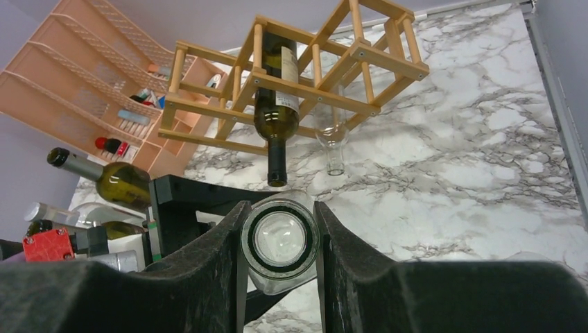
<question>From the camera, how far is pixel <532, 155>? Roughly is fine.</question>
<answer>I'd estimate 49 cm.</answer>
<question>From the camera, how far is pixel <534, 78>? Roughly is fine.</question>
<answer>I'd estimate 53 cm.</answer>
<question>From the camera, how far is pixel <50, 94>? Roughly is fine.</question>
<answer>I'd estimate 67 cm.</answer>
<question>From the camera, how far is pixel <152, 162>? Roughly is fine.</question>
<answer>I'd estimate 70 cm.</answer>
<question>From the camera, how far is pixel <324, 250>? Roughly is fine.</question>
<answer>I'd estimate 10 cm.</answer>
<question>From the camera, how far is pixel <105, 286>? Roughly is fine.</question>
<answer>I'd estimate 4 cm.</answer>
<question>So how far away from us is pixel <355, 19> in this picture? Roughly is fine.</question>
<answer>Pixel <355, 19> sits about 41 cm away.</answer>
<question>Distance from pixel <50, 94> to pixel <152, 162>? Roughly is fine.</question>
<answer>About 27 cm.</answer>
